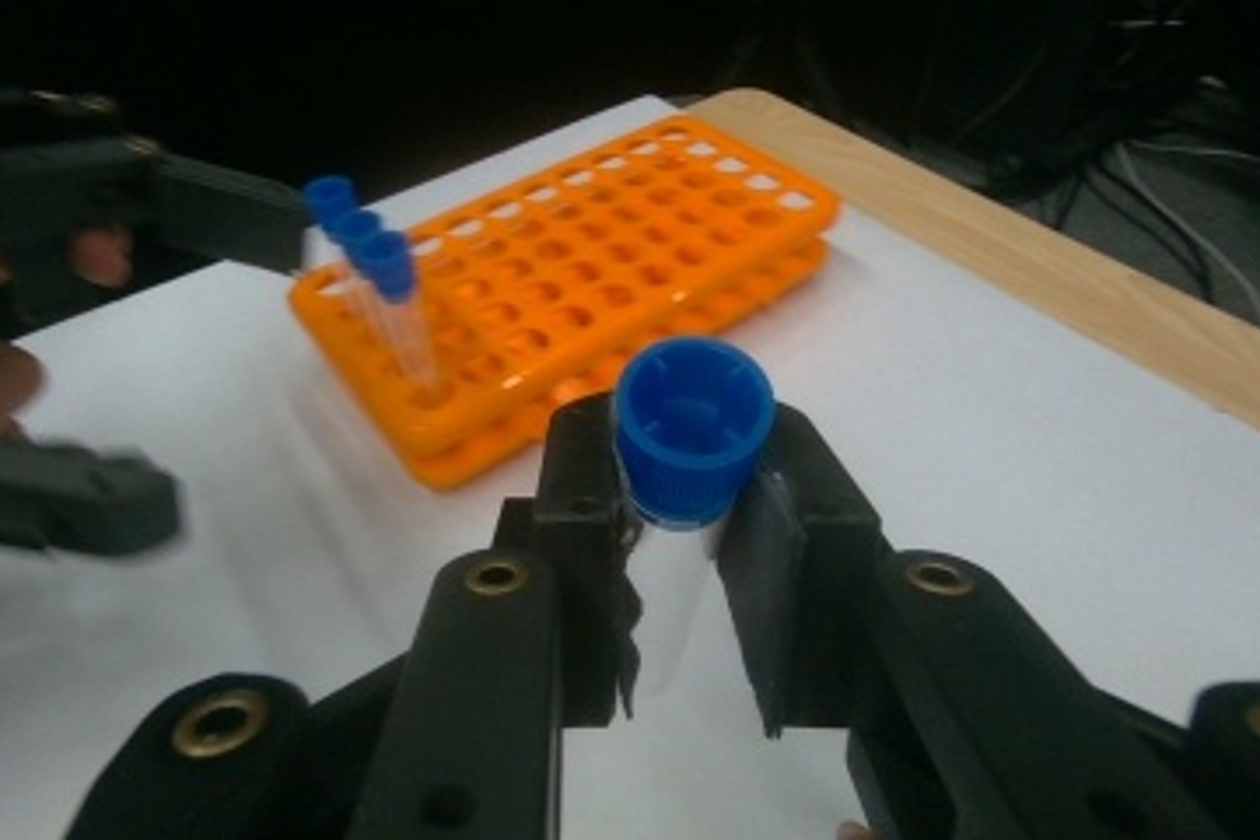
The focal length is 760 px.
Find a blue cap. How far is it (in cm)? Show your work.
Location: (694, 418)
Edges: (694, 337), (694, 526)
Apparent size = 526 - 337 = 189 px
Actual size: about 2.1 cm
Distance = focal length * actual size / apparent size = 760 * 2.1 / 189 = 8.4 cm
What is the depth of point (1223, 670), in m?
0.251
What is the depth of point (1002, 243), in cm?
44.5
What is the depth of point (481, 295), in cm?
34.0
